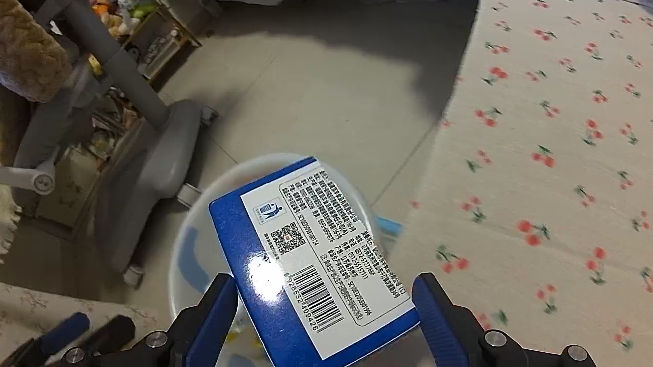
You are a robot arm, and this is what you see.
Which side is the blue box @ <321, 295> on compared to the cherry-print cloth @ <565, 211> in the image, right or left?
left
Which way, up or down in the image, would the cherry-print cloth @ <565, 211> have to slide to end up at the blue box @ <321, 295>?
down
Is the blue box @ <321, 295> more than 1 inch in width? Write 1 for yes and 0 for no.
1
